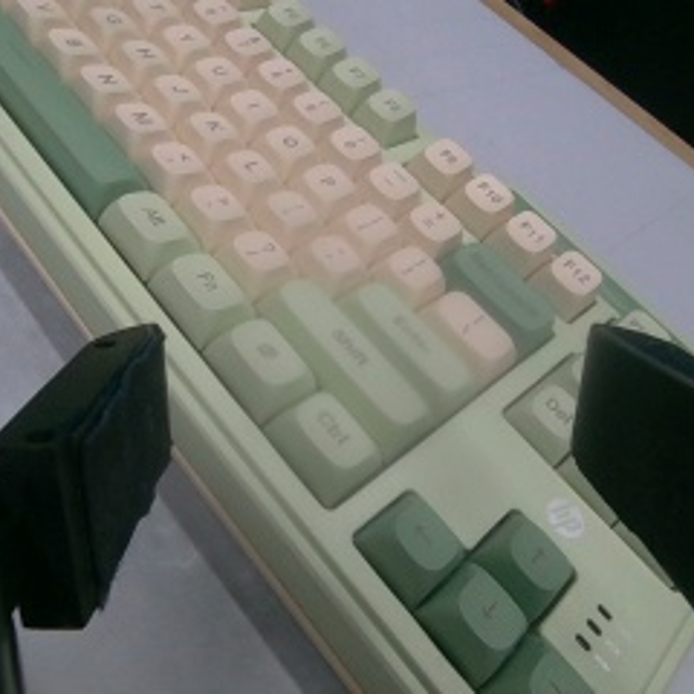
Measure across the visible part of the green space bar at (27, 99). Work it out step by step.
True size ≈ 1.7 cm
Edges: (10, 113), (55, 77)
Size in pixels = √((55 − 10)² + (113 − 77)²) = 58 px
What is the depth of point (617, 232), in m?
0.301
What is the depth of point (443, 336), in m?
0.170
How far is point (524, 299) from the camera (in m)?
0.181
